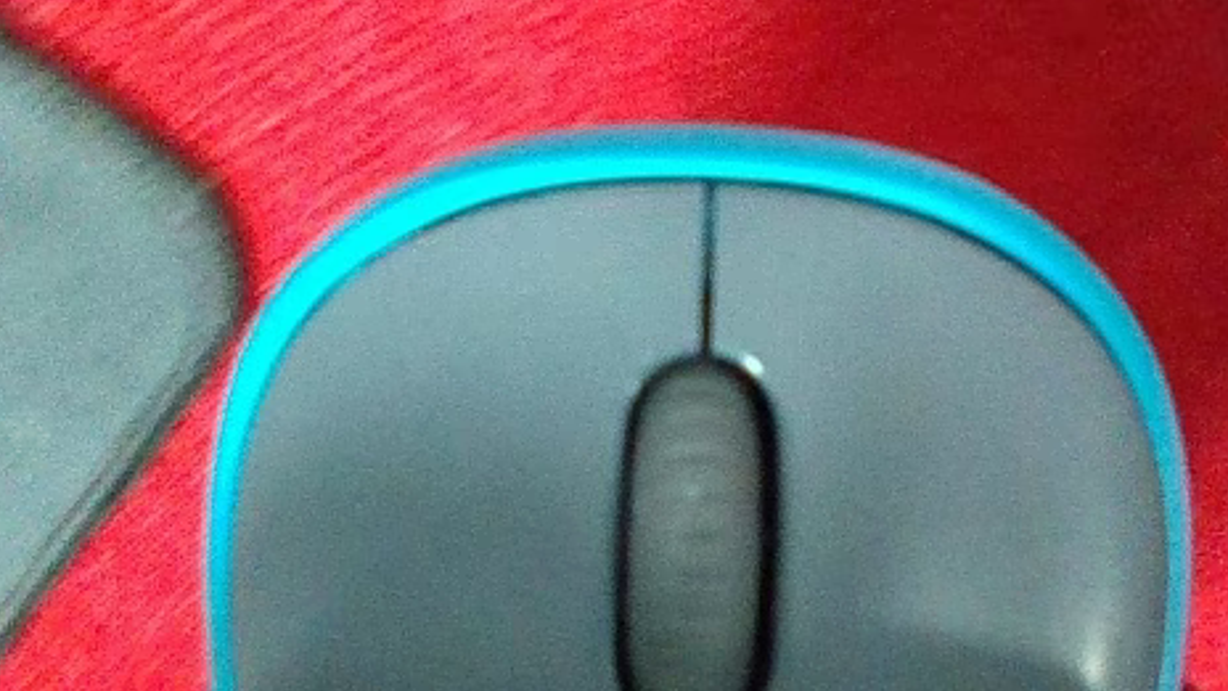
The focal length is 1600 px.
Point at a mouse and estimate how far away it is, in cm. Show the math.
Position in the image: (694, 562)
Endpoints: (207, 570), (1186, 570)
Size in pixels = 1186 - 207 = 979 px
True size: about 5.8 cm
Distance from the camera = focal length * true size / size in pixels = 1600 * 5.8 / 979 = 9.5 cm
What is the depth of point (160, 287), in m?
0.180
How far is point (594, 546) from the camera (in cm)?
9.1
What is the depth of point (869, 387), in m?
0.090
